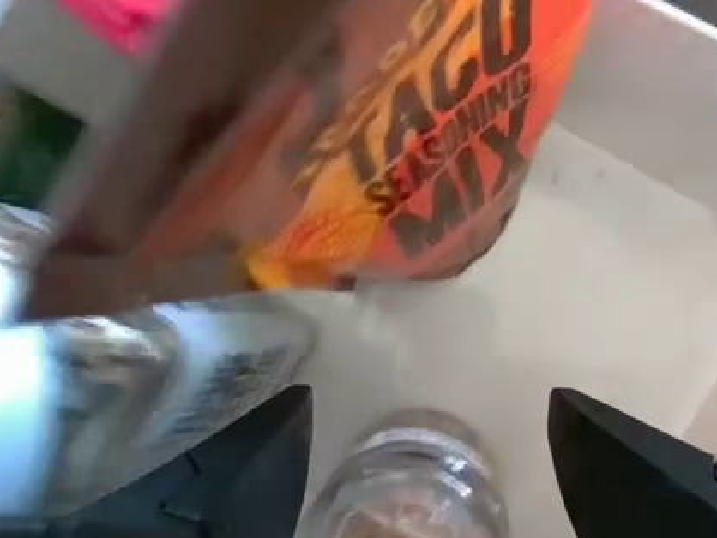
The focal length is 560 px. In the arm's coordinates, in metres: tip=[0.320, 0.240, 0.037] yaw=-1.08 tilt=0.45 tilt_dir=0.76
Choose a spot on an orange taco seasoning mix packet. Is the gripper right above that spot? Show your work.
Orange taco seasoning mix packet: at (390, 155)
Spot straight below the gripper: (434, 397)
Error right in the image ≈ -0.004 m
Error up in the image ≈ 0.039 m
Image right, in the arm's axes = (cos(yaw), sin(yaw)) = (cos(-1.08), sin(-1.08)) = (0.471, -0.882)
Image up, in the arm's axes = (-sin(yaw), cos(yaw)) = (0.882, 0.471)
Move = error right · image right + error up · image up = -0.004 · (0.471, -0.882) + 0.039 · (0.882, 0.471) = (0.033, 0.022) m
Target = tip + move = (0.320, 0.240) + (0.033, 0.022) = (0.353, 0.262) m
Distance to move = √(0.033² + 0.022²) = 0.040 m
Lined up (within 0.02 m)? 0.040 ≥ 0.02, so no
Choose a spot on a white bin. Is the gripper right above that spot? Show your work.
White bin: at (647, 257)
Spot straight below the gripper: (434, 397)
Error right in the image ≈ 0.057 m
Error up in the image ≈ 0.037 m
Image right, in the arm's axes = (cos(yaw), sin(yaw)) = (cos(-1.08), sin(-1.08)) = (0.471, -0.882)
Image up, in the arm's axes = (-sin(yaw), cos(yaw)) = (0.882, 0.471)
Move = error right · image right + error up · image up = 0.057 · (0.471, -0.882) + 0.037 · (0.882, 0.471) = (0.059, -0.033) m
Target = tip + move = (0.320, 0.240) + (0.059, -0.033) = (0.379, 0.207) m
Distance to move = √(0.059² + (-0.033)²) = 0.068 m
Lined up (within 0.02 m)? 0.068 ≥ 0.02, so no
